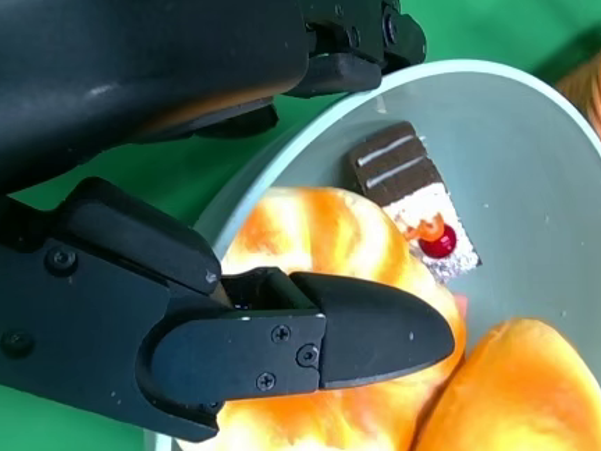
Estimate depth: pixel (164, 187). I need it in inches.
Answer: roughly 8.4 in
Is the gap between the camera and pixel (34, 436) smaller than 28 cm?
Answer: yep
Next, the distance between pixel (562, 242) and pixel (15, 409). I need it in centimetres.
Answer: roughly 22.1 cm
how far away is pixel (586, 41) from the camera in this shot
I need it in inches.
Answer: roughly 13.7 in
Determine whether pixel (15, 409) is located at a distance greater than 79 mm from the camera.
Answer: yep
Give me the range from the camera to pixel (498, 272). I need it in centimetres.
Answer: roughly 24.0 cm
